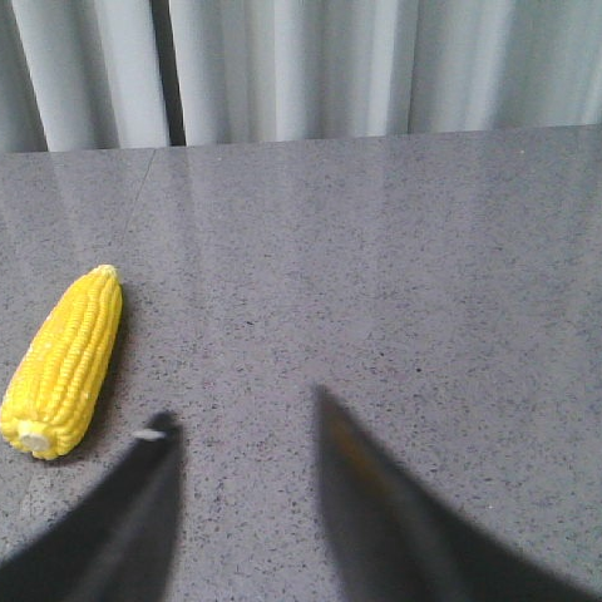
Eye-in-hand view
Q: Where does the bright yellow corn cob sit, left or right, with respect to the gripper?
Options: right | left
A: left
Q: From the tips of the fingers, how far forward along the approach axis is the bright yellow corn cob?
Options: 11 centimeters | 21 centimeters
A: 21 centimeters
